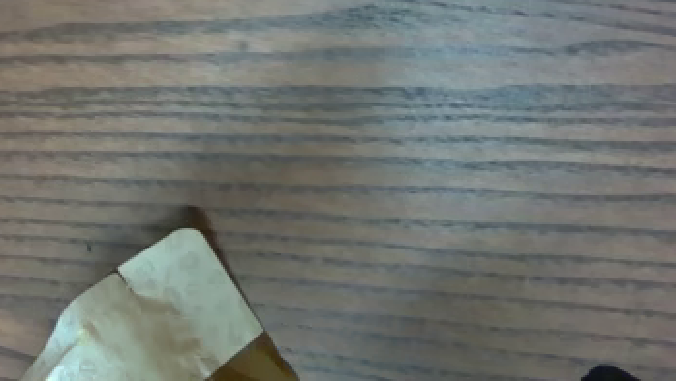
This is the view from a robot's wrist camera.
**Question:** distance from camera to the point at (148, 248)?
**Answer:** approximately 0.203m

**Question:** i need the depth for the point at (260, 291)
**Answer:** approximately 0.205m

**Question:** Say the depth of the point at (448, 275).
**Answer:** approximately 0.204m

**Question:** Distance of the point at (502, 142) from the lens?
**Answer:** approximately 0.200m

**Question:** I want to know how far the point at (148, 248) is from the point at (260, 291).
**Answer:** approximately 0.040m

